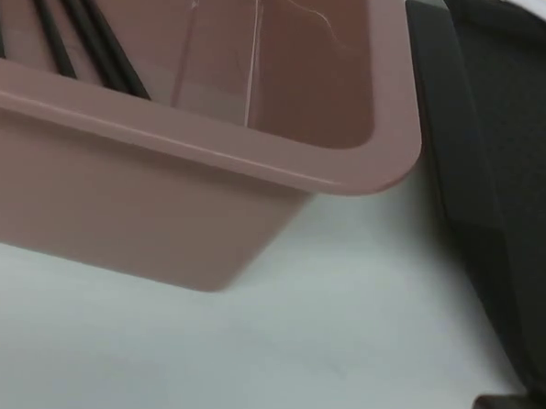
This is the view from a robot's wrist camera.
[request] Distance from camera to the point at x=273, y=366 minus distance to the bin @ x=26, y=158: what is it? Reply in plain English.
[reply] It's 46 mm farther away.
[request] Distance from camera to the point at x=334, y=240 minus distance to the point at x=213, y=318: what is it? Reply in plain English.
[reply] It's 50 mm farther away.
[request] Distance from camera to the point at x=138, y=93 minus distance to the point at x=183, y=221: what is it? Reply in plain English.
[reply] It's 104 mm farther away.
